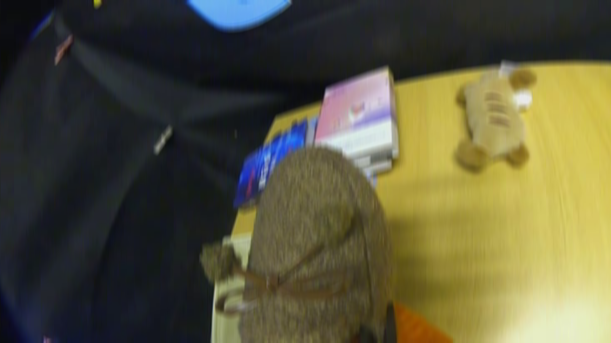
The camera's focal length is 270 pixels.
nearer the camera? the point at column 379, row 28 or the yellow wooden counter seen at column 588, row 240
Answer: the yellow wooden counter seen at column 588, row 240
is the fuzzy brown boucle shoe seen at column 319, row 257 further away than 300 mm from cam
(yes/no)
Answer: no
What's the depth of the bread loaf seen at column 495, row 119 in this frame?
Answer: 354 mm
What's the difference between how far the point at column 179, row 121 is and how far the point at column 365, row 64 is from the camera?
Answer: 339 mm
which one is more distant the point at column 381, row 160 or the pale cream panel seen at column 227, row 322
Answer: the point at column 381, row 160
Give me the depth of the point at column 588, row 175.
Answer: 249 mm
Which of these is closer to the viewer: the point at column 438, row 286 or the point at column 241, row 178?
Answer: the point at column 438, row 286
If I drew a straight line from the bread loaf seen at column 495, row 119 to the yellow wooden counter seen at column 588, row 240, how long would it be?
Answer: 266 mm
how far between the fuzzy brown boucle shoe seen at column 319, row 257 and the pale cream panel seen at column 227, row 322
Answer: 328 mm
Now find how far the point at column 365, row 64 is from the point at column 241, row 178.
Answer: 488 mm
